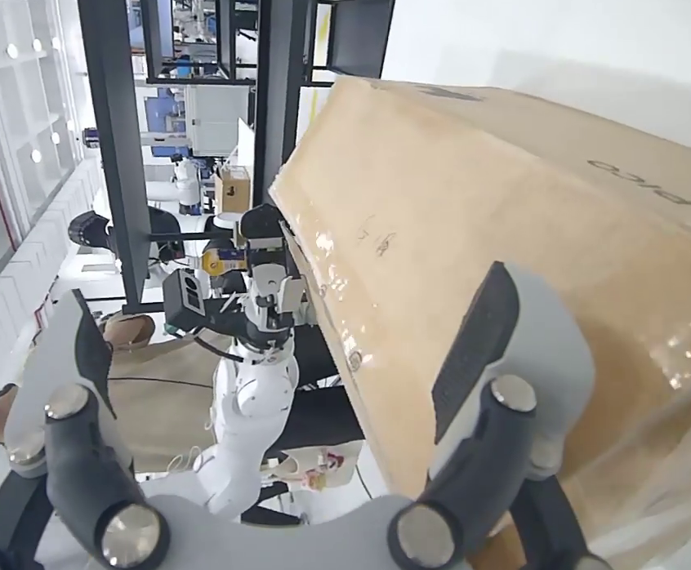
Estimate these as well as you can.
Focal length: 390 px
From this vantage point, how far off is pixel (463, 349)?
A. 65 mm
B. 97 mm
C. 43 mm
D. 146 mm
B
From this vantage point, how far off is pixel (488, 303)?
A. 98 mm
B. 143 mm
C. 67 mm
A
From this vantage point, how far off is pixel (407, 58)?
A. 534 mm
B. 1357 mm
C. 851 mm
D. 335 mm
A
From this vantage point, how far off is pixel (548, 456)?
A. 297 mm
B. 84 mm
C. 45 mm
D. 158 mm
B
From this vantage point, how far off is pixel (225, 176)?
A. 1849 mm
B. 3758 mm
A
